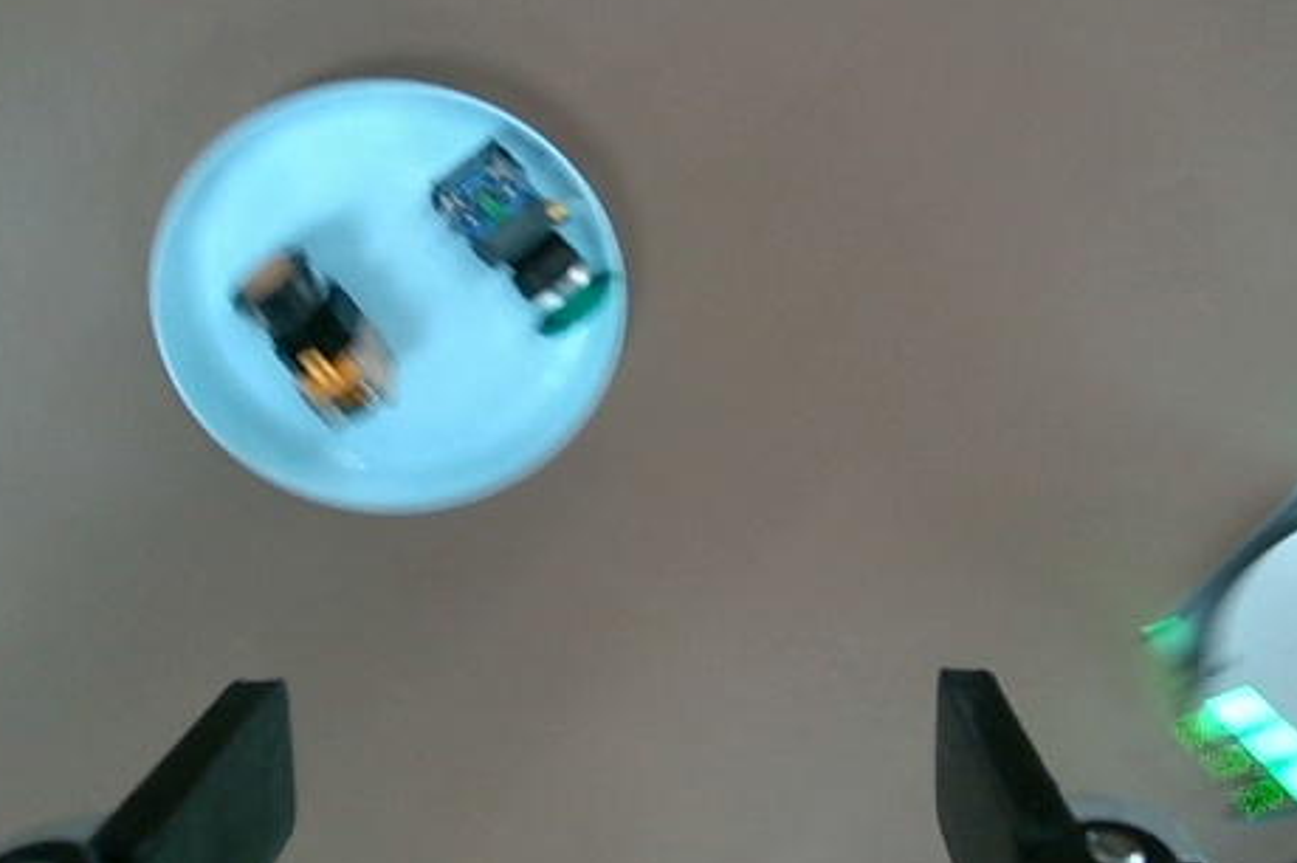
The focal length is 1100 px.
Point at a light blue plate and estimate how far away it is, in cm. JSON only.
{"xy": [331, 170], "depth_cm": 43.2}
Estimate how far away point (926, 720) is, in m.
0.60
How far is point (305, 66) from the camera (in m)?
0.42
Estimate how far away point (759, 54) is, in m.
0.45
